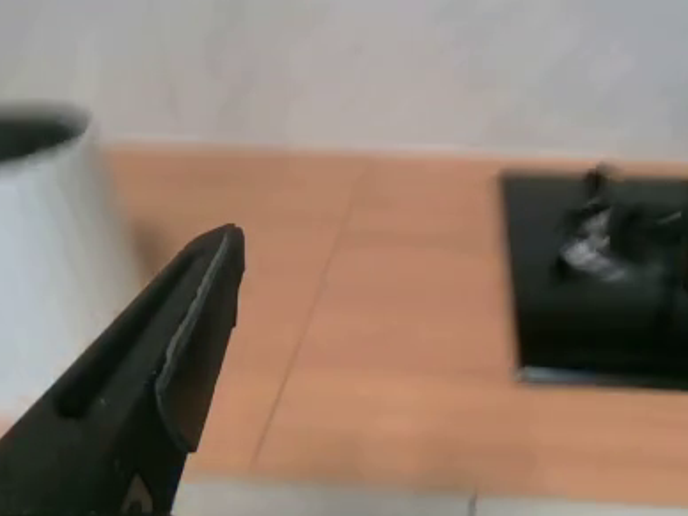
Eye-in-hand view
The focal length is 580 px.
z offset the point at (410, 499) from the point at (187, 392)	28 cm
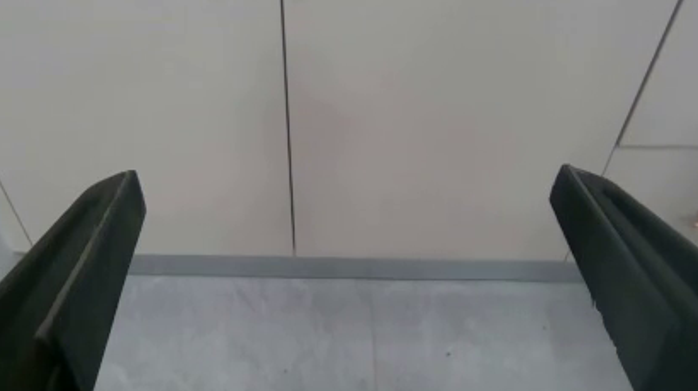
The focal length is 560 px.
z offset the point at (467, 250) from the point at (441, 26)	26 cm
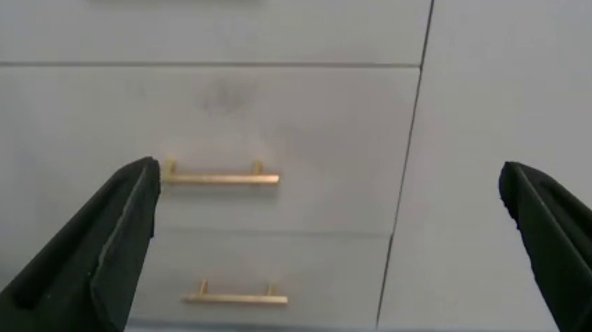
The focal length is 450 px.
z offset the point at (248, 248) from the point at (244, 119)	15 cm
